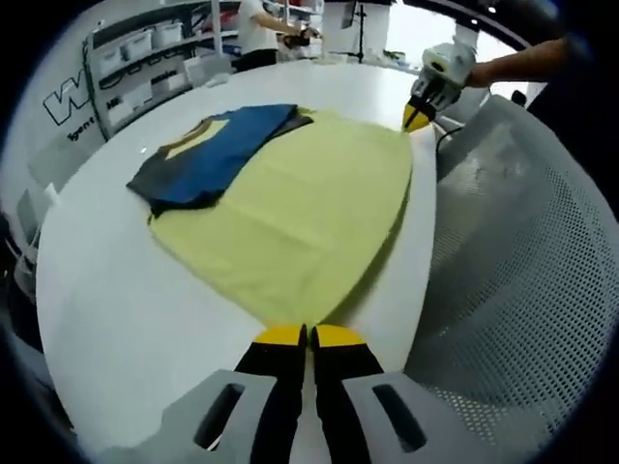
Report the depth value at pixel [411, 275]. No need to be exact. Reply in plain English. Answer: The distance from the camera to pixel [411, 275] is 16 centimetres.
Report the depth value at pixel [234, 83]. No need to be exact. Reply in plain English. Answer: The distance from the camera to pixel [234, 83] is 71 centimetres.
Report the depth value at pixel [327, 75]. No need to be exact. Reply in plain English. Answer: The distance from the camera to pixel [327, 75] is 73 centimetres.
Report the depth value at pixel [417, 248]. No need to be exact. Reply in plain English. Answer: The distance from the camera to pixel [417, 248] is 17 centimetres.
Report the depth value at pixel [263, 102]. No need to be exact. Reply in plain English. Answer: The distance from the camera to pixel [263, 102] is 44 centimetres.
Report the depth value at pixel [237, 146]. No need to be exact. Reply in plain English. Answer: The distance from the camera to pixel [237, 146] is 28 centimetres.
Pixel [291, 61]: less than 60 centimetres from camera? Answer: No
